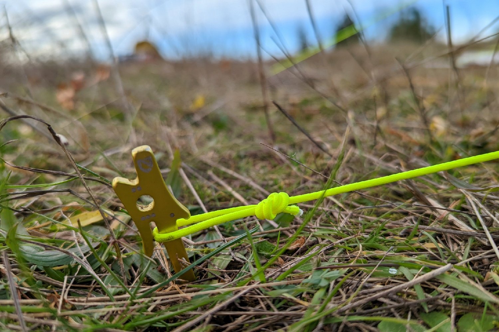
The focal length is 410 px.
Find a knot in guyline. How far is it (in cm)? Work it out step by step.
Position in the image: (275, 206)
Opposite edges: (255, 209), (297, 206)
Apparent span = √((297 − 255)² + (209 − 206)²) = 42 px
Real span ≈ 2.3 cm
Depth = focal length × real span / apparent span = 410 × 2.3 / 42 = 22.5 cm
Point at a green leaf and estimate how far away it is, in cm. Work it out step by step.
Position in the image: (49, 255)
Opposite edges: (21, 254), (87, 252)
Apparent span = √((87 − 21)² + (254 − 252)²) = 66 px
Real span ≈ 3.7 cm
Depth = focal length × real span / apparent span = 410 × 3.7 / 66 = 23.0 cm
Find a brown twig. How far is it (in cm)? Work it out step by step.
Position in the image: (301, 129)
Opposite edges: (272, 100), (331, 156)
Apparent span = √((331 − 272)² + (156 − 100)²) = 81 px
Real span ≈ 5.8 cm
Depth = focal length × real span / apparent span = 410 × 5.8 / 81 = 29.4 cm
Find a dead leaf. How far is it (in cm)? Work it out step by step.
Position in the image: (86, 218)
Opposite edges: (69, 220), (107, 214)
Apparent span = √((107 − 69)² + (220 − 214)²) = 38 px
Real span ≈ 2.6 cm
Depth = focal length × real span / apparent span = 410 × 2.6 / 38 = 28.1 cm
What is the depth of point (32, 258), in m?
0.227
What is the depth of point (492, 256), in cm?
21.9
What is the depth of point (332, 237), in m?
0.248
